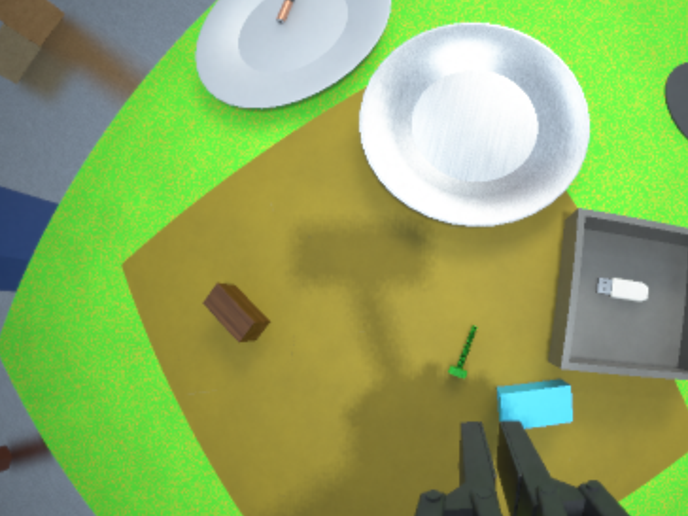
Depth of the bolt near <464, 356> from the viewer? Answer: 30.5 centimetres.
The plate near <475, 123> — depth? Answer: 33.1 centimetres.
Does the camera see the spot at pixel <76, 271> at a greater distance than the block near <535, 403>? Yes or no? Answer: Yes.
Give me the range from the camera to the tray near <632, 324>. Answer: 27.7 centimetres.
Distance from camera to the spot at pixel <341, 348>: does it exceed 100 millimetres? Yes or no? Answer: Yes.
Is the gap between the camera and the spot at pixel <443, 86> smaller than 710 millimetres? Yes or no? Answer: Yes.
